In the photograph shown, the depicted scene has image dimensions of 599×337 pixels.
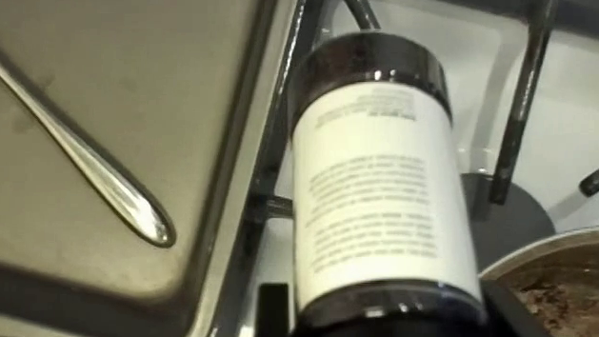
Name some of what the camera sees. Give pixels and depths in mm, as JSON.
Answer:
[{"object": "white printed label", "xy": [383, 188], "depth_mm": 151}]

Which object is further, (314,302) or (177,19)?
(177,19)

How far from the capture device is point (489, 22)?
0.351 meters

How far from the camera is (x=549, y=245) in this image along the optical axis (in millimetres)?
240

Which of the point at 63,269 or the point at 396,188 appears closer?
the point at 396,188

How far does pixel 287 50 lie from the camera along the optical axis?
0.847 ft

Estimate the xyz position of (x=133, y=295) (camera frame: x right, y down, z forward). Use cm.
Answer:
(-7.0, 5.3, 28.6)

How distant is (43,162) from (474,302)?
213 millimetres

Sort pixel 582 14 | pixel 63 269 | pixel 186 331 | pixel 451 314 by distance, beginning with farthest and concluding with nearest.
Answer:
1. pixel 582 14
2. pixel 63 269
3. pixel 186 331
4. pixel 451 314

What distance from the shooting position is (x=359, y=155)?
15.8 centimetres

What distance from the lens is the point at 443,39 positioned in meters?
0.353

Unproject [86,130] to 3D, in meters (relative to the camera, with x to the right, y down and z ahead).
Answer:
(-0.092, -0.016, 0.299)

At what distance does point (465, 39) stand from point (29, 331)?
241mm

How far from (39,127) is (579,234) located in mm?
216

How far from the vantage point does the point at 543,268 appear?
284 mm

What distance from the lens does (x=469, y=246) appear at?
0.505 ft

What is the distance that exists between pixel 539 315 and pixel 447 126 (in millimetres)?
145

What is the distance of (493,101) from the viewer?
1.155 feet
